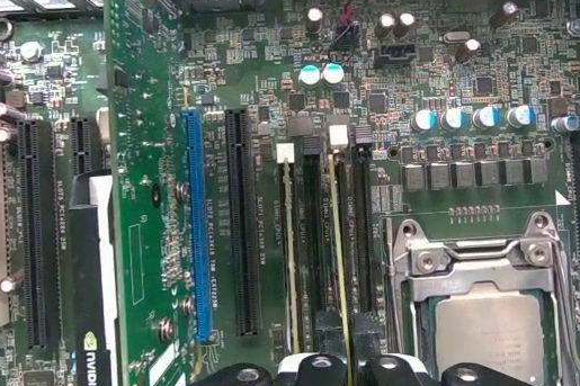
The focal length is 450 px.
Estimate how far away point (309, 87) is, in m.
0.185
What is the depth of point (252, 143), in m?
0.185
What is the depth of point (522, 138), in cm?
18.9
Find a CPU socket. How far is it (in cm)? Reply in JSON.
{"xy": [489, 325], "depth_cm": 17.9}
